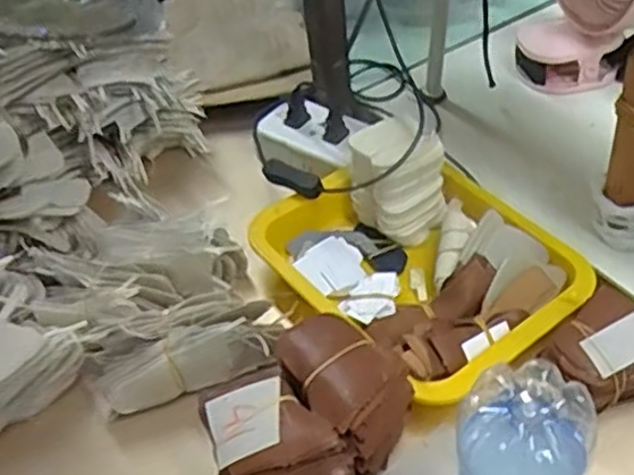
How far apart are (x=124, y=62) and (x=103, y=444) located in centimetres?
37.3

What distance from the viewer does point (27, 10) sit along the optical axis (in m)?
0.31

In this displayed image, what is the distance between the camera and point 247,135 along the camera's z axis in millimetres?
802

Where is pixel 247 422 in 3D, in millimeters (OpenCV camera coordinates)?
(-41, 114, 460)

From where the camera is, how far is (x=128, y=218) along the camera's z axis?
67.0cm

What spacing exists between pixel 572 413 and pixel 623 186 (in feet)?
1.04

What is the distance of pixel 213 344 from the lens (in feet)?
1.80

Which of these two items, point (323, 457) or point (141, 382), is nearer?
point (323, 457)

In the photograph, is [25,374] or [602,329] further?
[25,374]

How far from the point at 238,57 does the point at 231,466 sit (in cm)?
51.8

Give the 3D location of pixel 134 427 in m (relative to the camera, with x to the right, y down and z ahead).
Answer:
(-0.134, 0.143, 0.572)

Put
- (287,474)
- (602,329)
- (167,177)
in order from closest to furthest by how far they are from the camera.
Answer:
(287,474) → (602,329) → (167,177)

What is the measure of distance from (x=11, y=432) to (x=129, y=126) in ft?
1.01

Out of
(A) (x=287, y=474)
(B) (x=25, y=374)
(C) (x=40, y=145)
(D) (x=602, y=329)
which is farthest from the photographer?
(C) (x=40, y=145)

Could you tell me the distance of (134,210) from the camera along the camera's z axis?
0.67 meters

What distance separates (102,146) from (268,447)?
1.345 feet

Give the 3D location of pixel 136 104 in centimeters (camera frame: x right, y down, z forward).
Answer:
(-16.5, -12.3, 73.0)

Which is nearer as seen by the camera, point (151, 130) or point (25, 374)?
point (25, 374)

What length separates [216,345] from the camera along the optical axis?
0.55 meters

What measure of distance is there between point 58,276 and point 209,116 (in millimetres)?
272

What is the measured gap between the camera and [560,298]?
55.9 centimetres

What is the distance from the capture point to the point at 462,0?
0.86m

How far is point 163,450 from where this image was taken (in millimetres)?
554
